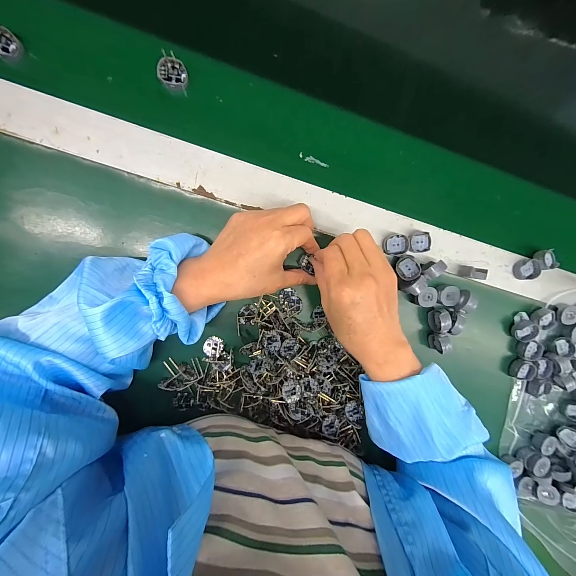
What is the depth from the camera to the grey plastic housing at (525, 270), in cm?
35.8
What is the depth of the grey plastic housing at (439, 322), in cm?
34.4
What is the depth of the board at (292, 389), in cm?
31.3
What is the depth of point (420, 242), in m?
0.326
